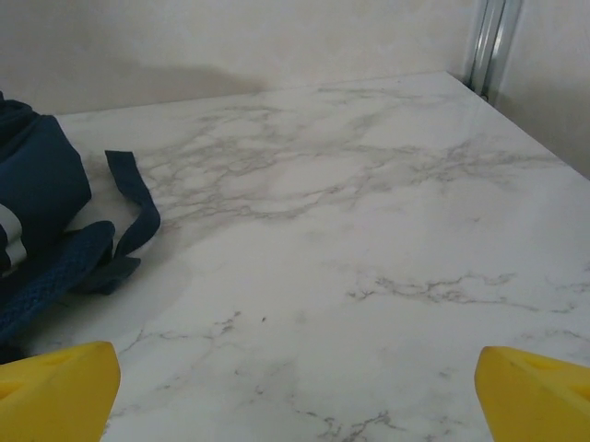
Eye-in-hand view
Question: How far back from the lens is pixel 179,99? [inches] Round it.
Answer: 18

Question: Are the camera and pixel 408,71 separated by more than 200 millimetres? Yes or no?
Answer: yes

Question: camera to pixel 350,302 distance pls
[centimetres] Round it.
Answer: 21

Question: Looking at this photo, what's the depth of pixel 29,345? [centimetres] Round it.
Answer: 20

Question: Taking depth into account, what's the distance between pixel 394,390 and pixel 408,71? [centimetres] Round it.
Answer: 42

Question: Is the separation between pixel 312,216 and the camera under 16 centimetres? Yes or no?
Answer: no

